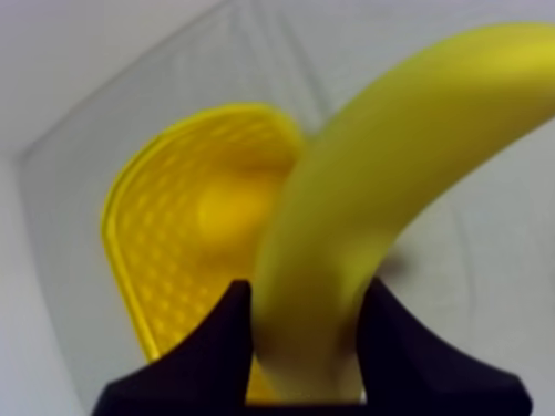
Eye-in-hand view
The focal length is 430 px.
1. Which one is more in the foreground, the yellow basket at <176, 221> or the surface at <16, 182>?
The yellow basket at <176, 221> sits closer.
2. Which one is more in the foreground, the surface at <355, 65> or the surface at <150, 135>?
The surface at <355, 65> sits closer.
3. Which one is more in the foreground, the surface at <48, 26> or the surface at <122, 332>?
The surface at <48, 26> sits closer.
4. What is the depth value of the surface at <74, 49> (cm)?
The camera is 42 centimeters from the surface at <74, 49>.
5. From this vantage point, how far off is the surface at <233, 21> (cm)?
It's roughly 41 centimeters from the lens.
